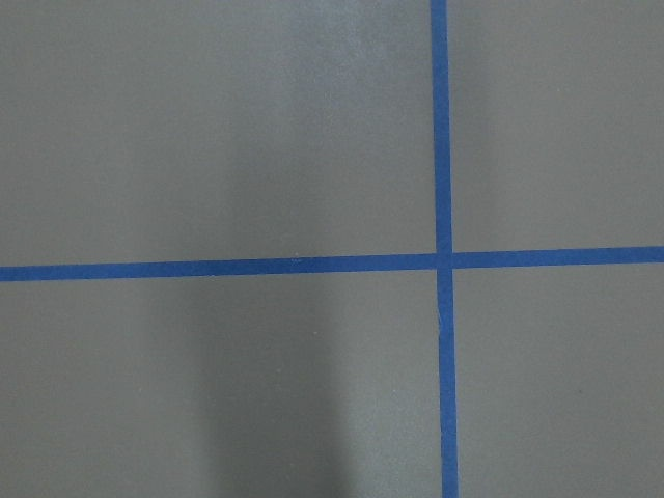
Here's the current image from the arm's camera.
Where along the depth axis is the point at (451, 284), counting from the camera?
Approximately 30.7 centimeters

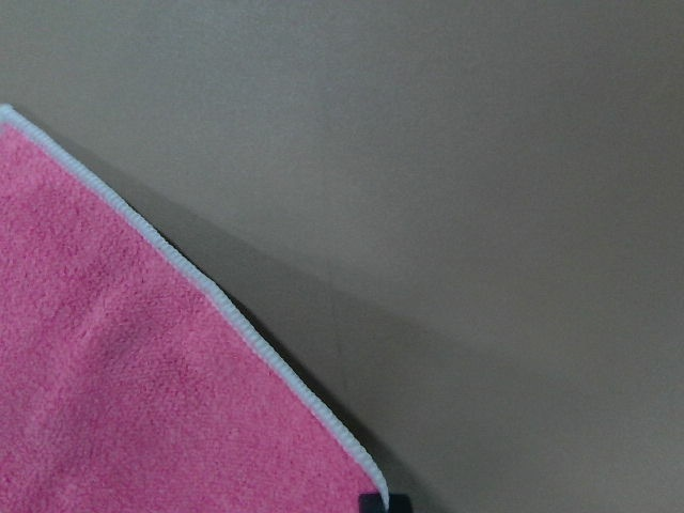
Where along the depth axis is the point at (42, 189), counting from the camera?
Approximately 21.6 centimeters

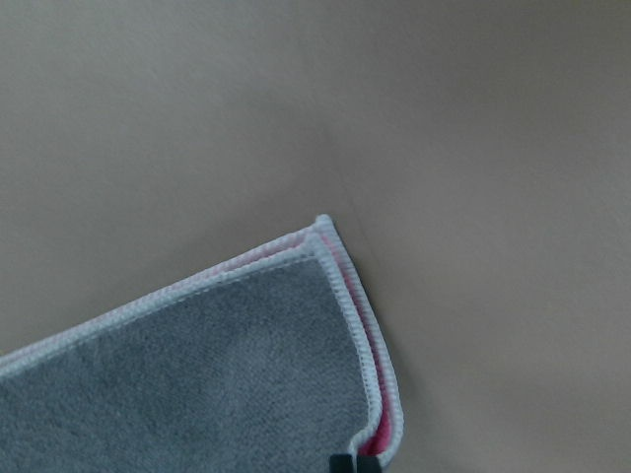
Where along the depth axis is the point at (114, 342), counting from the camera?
Approximately 20.0 centimeters

